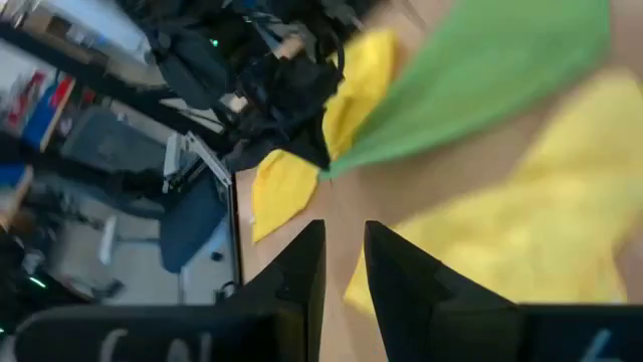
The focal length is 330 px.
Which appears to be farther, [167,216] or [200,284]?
[200,284]

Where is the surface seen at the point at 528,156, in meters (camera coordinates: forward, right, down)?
(0.325, 0.208, -0.024)

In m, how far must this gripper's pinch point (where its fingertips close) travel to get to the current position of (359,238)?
0.336

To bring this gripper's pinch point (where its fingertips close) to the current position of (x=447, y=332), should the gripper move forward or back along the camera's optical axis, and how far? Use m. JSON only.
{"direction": "back", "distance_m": 0.054}

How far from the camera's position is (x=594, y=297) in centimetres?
25.4

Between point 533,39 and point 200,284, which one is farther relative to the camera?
point 200,284

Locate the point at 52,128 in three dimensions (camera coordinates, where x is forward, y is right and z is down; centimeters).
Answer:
(372.8, -305.1, -60.0)

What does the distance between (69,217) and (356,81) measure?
4.361 metres

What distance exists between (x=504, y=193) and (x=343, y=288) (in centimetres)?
22.2

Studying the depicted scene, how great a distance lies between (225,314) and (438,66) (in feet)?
1.591

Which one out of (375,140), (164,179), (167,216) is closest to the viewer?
(375,140)

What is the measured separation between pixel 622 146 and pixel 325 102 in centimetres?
26.8

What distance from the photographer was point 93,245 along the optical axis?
3749mm

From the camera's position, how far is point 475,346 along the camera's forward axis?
48 mm

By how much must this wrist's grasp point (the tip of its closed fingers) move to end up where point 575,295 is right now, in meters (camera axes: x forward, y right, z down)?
(0.153, 0.195, 0.073)

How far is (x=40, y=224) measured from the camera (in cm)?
354.2

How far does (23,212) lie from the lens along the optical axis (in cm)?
348.6

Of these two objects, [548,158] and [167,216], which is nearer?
[548,158]

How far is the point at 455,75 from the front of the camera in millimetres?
427

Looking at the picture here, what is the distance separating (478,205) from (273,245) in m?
0.334

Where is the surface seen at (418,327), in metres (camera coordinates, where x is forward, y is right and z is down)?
(0.068, 0.020, 0.030)

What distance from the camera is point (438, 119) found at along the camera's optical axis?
42.1cm

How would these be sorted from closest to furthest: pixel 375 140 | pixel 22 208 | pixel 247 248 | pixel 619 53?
pixel 619 53, pixel 375 140, pixel 247 248, pixel 22 208

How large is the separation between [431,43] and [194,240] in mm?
1473

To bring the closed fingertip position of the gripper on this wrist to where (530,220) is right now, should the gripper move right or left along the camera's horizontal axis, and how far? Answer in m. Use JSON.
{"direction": "right", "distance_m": 0.181}

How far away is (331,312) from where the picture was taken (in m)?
0.424

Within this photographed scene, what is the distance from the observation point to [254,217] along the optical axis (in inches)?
24.55
